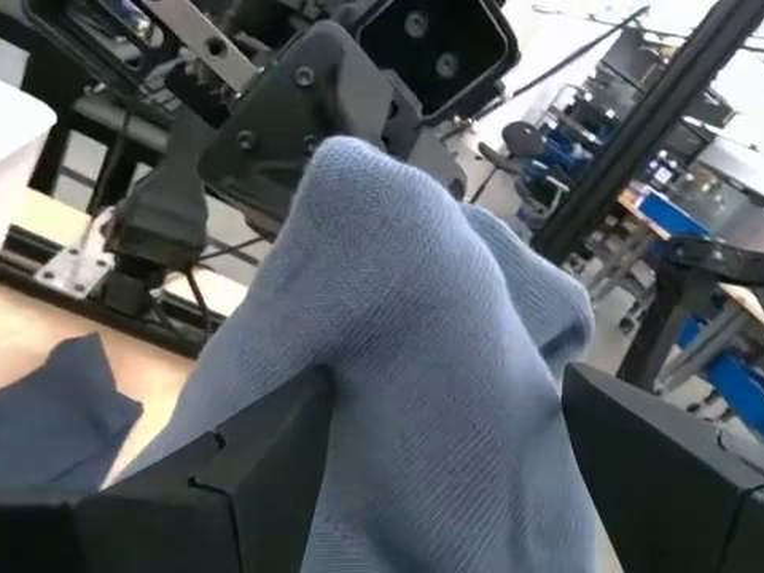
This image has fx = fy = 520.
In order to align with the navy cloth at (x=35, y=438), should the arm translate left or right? left
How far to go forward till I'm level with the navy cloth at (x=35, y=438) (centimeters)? 23.9 cm or so.
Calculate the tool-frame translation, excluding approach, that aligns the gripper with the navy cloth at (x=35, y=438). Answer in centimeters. Go 29.4 cm to the left and 18.9 cm down.
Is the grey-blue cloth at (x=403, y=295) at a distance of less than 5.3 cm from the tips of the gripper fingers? Yes
